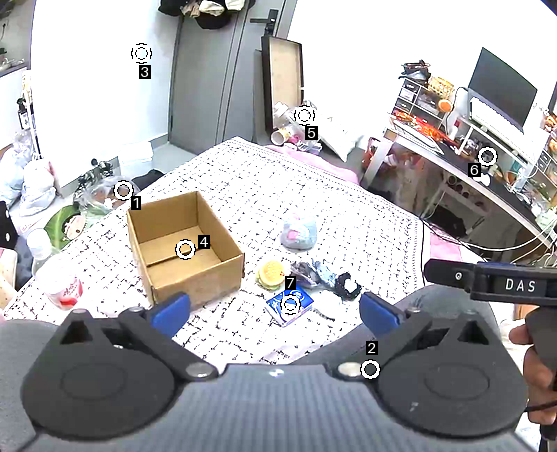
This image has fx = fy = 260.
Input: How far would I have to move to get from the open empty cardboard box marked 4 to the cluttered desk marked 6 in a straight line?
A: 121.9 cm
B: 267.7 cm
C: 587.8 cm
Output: A
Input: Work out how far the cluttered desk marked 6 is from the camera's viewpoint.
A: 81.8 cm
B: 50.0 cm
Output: A
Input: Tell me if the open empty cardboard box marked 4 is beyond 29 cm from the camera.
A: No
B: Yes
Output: B
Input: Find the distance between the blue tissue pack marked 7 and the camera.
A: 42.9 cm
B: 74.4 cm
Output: A
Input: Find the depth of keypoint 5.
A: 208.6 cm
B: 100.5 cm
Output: B
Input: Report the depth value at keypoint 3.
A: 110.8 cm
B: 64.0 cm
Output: A
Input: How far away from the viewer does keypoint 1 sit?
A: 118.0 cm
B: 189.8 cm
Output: A
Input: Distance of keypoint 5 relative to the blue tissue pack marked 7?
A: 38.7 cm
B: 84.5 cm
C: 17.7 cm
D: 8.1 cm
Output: B
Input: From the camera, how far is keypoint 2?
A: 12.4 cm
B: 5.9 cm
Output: B
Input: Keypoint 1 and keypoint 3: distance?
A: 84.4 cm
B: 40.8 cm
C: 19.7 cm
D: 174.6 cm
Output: A
